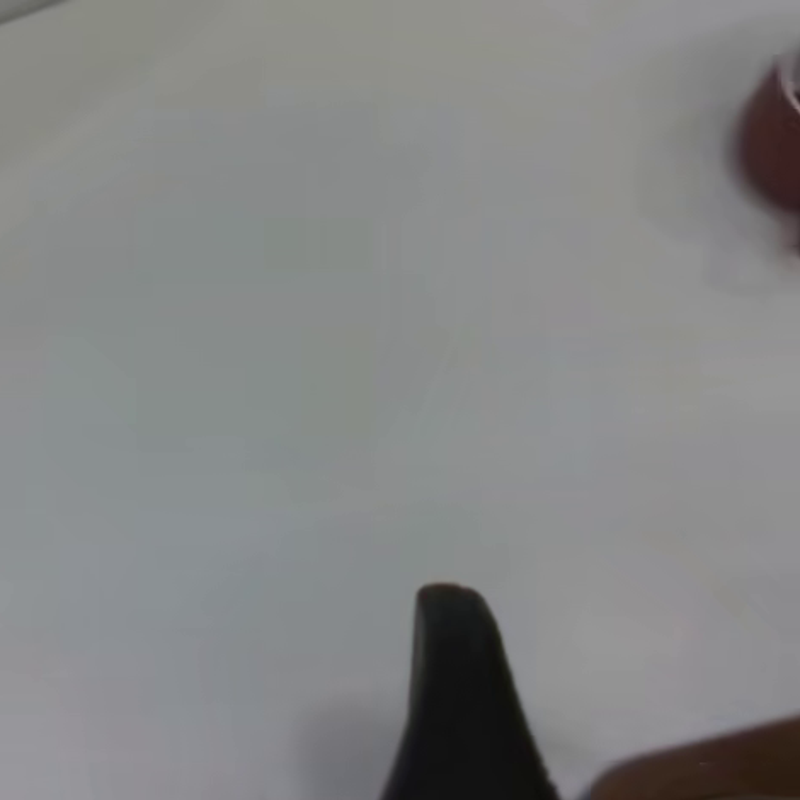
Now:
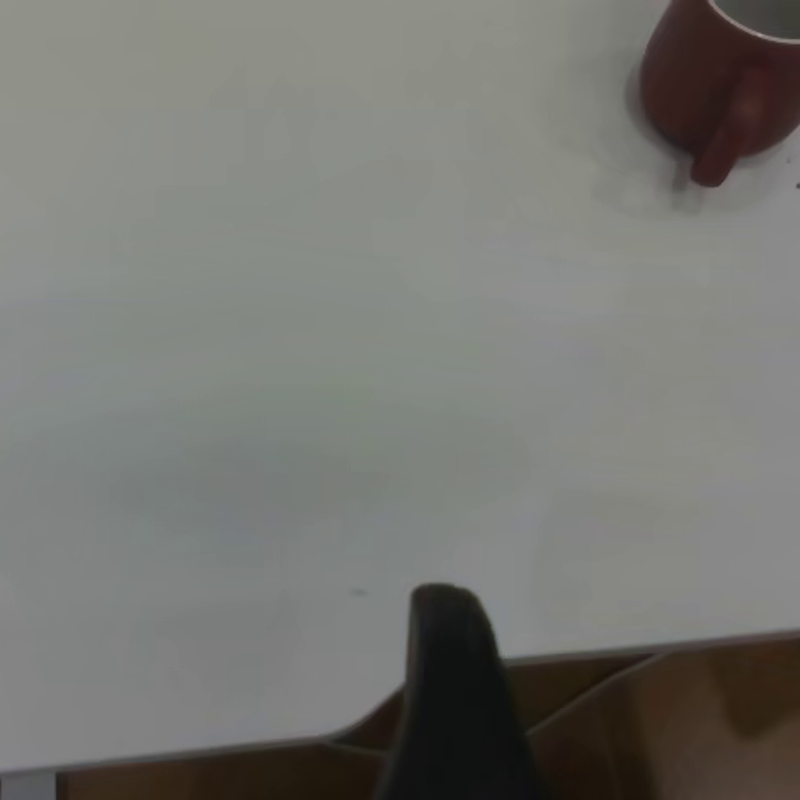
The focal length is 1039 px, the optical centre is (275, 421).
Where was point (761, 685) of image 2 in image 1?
out of view
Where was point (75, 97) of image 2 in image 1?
[212, 279]
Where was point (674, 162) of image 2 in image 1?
[780, 224]
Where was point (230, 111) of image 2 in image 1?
[349, 261]
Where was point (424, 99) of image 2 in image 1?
[526, 207]
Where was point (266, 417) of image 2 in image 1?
[440, 560]
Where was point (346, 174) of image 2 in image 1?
[466, 304]
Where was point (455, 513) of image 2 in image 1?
[621, 623]
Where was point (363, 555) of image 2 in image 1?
[547, 674]
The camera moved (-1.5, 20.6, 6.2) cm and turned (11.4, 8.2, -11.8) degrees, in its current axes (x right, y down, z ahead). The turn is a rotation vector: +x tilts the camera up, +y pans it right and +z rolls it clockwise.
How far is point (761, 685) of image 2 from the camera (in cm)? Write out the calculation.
In image 1: out of view, so can't triangulate
Depth ≈ 126.5 cm
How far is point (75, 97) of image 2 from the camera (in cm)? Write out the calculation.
In image 1: (212, 279)
Lens distortion: small
With the camera's turn undone = (212, 279) rotated by (-11.4, -8.2, 11.8) degrees = (72, 459)
Shift in y = 459 - 97 = 362 px
Pixels from centre = 459 - 421 = 38 px
Depth = (focal length * move down - pixels from centre * move ahead) / shift = (1039 * 20.6 - 38 * 6.2) / 362 = (21403.4 - 235.6) / 362 = 21167.8 / 362 = 58.5 cm
